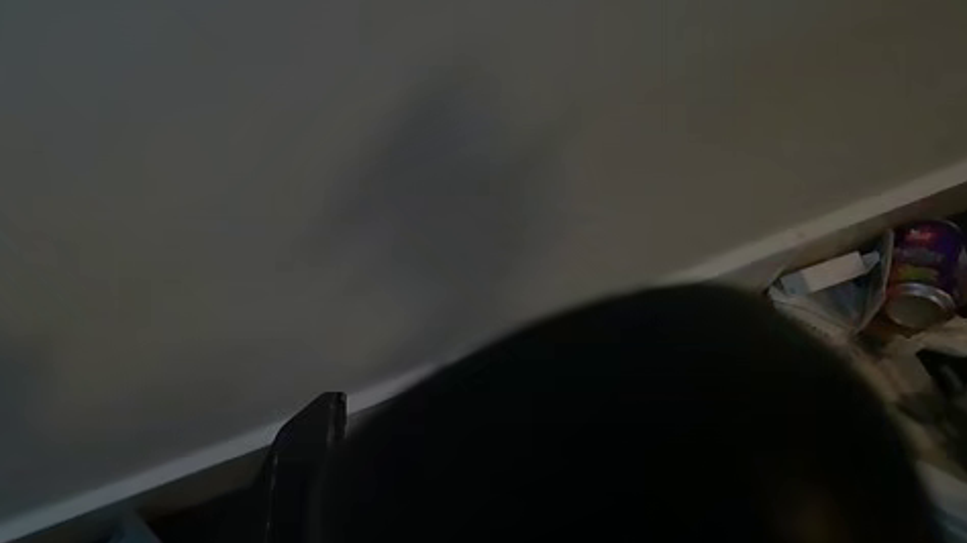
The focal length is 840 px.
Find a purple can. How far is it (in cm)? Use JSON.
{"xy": [927, 248], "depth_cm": 71.6}
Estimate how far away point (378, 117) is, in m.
0.36
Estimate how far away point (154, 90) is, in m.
0.31
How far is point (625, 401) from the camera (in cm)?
7.9
